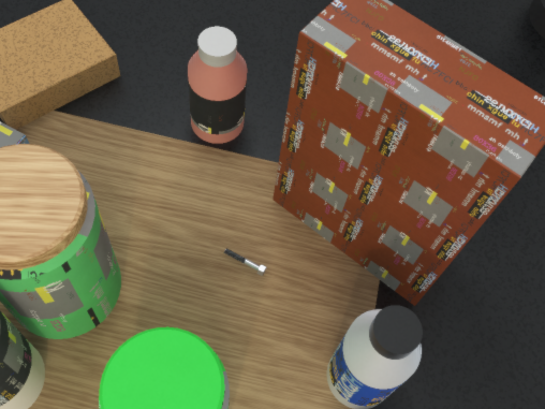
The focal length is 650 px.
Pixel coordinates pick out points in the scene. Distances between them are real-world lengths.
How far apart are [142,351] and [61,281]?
2.77 inches

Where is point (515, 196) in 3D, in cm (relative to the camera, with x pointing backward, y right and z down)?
(-58.7, 21.9, -0.7)

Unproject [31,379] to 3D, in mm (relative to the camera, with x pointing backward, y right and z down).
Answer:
(-455, -166, 121)

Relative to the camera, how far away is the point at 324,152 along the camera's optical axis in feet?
1.494

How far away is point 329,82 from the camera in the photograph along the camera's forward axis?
1.291ft

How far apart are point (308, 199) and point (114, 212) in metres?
0.165

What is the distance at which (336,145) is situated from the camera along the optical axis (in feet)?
1.439

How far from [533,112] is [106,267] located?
11.56 inches

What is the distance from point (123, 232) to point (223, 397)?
0.209 metres

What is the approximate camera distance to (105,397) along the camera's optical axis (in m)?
0.369

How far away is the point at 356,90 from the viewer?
1.254 ft

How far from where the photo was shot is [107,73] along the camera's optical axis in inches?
23.63

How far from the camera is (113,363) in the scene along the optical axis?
378 millimetres

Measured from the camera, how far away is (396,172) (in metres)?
0.415

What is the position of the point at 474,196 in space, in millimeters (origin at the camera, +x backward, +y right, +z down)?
(-380, 118, -4)

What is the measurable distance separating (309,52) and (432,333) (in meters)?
0.260

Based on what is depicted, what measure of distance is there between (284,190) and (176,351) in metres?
0.194

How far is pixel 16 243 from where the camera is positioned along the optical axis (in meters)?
0.372
